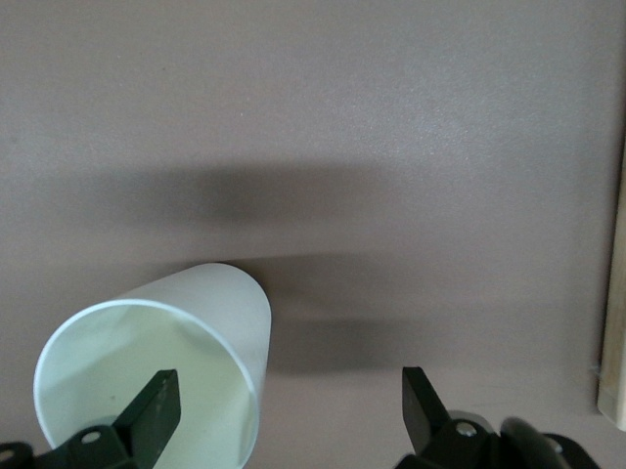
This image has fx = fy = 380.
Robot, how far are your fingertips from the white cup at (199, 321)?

6.1 centimetres

